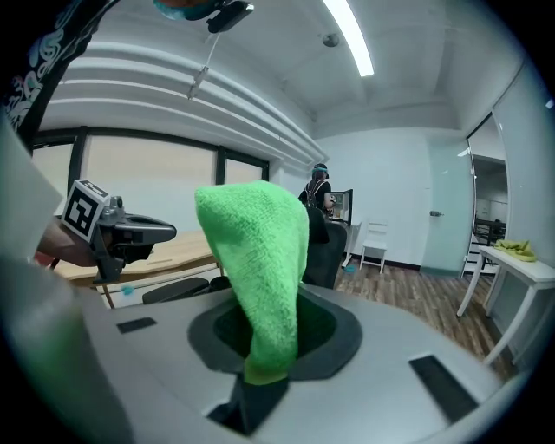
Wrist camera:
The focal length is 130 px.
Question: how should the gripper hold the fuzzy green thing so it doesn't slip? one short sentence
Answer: Pinch a thick fold of it firmly, since it's soft and a thin edge could slip out.

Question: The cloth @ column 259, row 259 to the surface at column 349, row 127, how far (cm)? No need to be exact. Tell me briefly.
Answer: Around 312 cm, point to point.

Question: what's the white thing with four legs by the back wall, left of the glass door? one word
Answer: Chair

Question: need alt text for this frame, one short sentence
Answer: Fisheye wrist view of a green cloth in front of a gripper, in a white room with a person in the background.

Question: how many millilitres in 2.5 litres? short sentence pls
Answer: 2.5 litres is 2500 millilitres.

